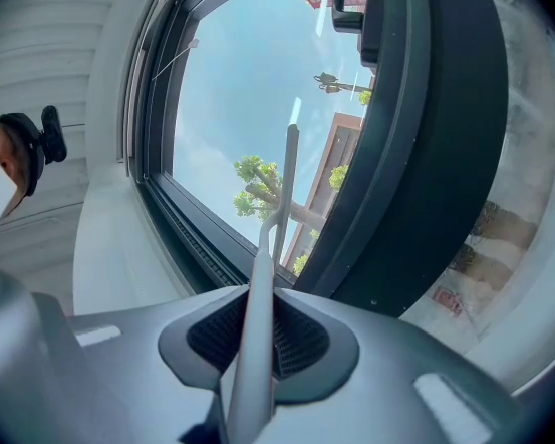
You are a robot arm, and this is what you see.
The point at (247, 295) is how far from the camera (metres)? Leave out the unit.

0.096

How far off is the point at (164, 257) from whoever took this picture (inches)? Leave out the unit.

12.1

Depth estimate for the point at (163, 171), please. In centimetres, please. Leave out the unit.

59.0

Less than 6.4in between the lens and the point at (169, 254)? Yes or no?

No

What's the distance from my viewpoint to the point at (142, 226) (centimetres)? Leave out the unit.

36.0

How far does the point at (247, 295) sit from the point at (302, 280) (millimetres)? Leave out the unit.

89

